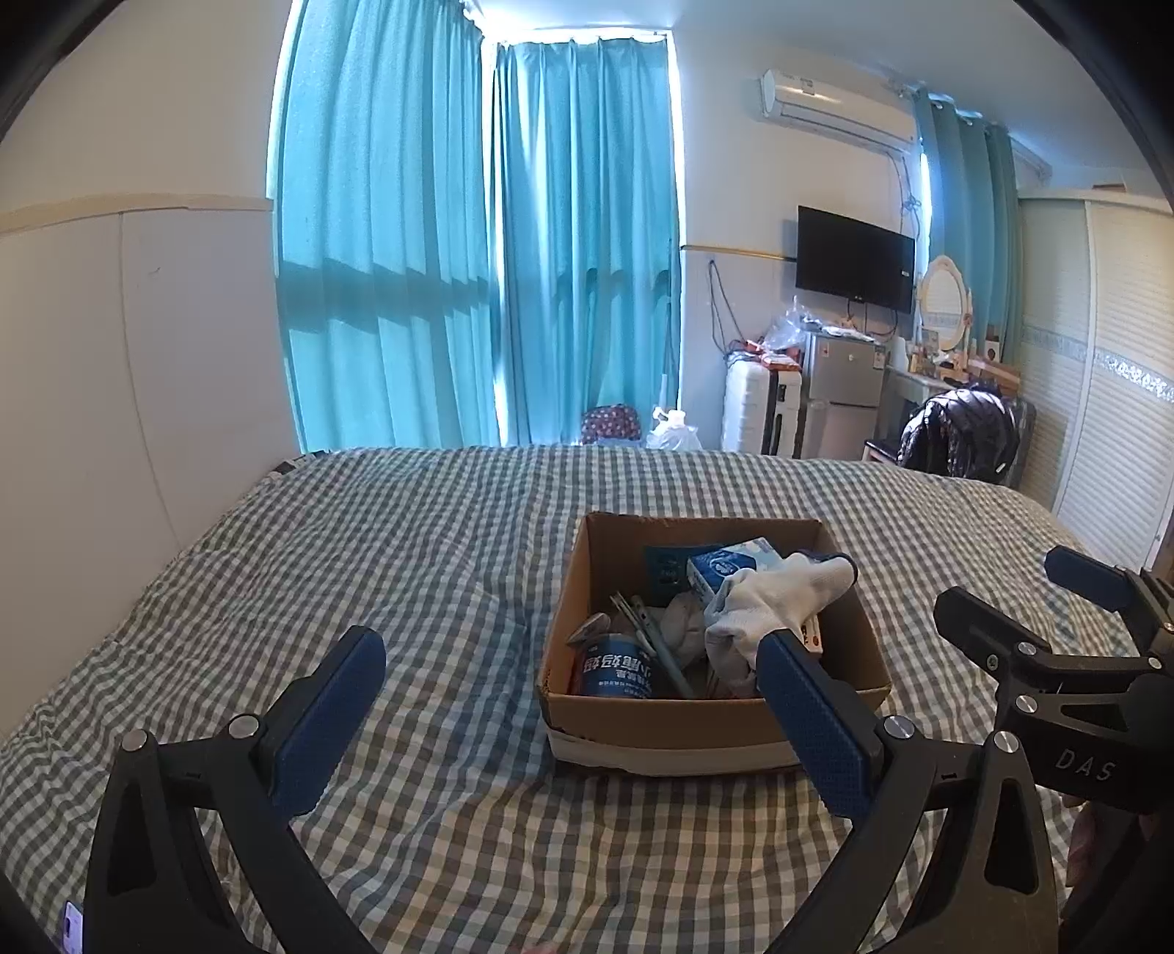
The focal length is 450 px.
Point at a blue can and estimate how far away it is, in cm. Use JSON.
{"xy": [614, 668], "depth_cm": 29.7}
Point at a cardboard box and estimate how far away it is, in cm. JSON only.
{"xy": [716, 715], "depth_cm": 22.1}
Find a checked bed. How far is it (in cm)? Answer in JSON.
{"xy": [440, 558], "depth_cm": 48.3}
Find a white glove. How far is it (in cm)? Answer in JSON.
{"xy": [772, 599], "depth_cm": 25.0}
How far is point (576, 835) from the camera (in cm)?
23.6
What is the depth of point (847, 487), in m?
0.57
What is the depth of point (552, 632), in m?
0.27
